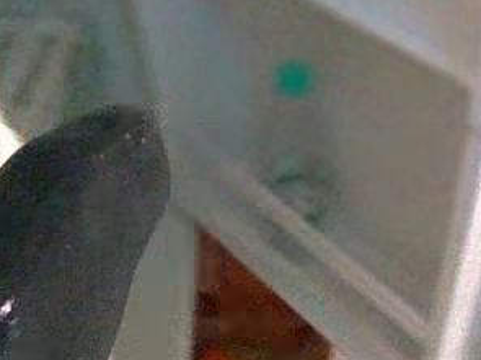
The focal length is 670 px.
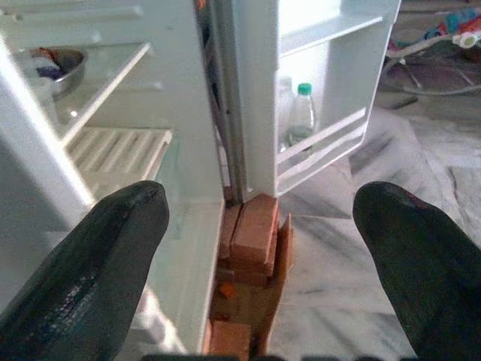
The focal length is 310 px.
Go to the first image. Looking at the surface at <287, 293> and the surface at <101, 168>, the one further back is the surface at <287, 293>.
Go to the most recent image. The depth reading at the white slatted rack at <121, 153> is 536 millimeters.
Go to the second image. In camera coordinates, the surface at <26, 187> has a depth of 159 millimeters.
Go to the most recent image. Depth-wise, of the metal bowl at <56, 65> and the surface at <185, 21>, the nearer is the metal bowl at <56, 65>.
